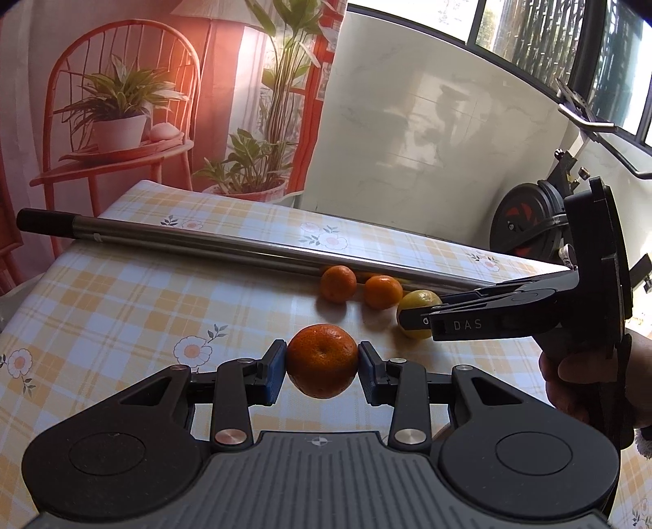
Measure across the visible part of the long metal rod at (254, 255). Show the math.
Physical size ≈ 2.6 cm
Edges: (253, 266), (257, 240)
Apparent size = √((257 − 253)² + (266 − 240)²) = 26 px
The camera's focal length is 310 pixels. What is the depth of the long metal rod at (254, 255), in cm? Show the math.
Depth = focal length × physical size / apparent size = 310 × 2.6 / 26 = 31.0 cm
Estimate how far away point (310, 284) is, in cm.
31.6
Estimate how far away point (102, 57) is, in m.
0.407
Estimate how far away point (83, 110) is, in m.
0.454
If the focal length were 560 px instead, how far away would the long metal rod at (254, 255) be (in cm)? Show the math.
Depth = focal length × physical size / apparent size = 560 × 2.6 / 26 = 56.0 cm
